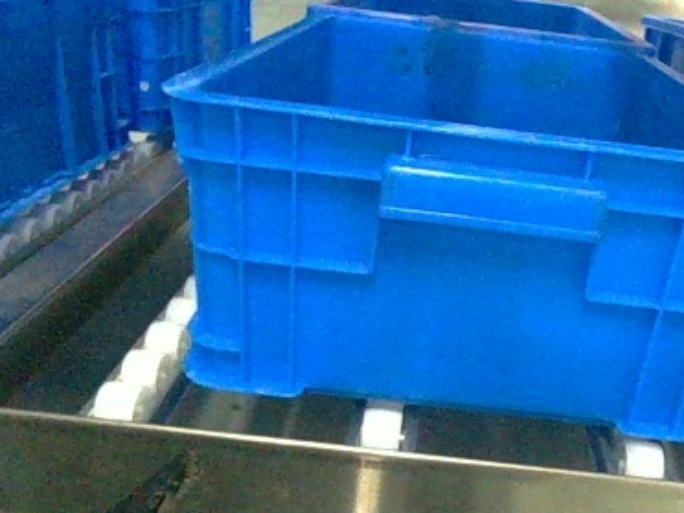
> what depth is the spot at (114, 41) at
828 mm
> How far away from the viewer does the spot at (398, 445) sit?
383 mm
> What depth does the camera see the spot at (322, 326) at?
394 mm
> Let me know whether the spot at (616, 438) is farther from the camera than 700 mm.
no
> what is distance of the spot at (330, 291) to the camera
383 mm
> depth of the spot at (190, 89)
357 mm
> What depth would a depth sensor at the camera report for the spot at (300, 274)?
382 mm
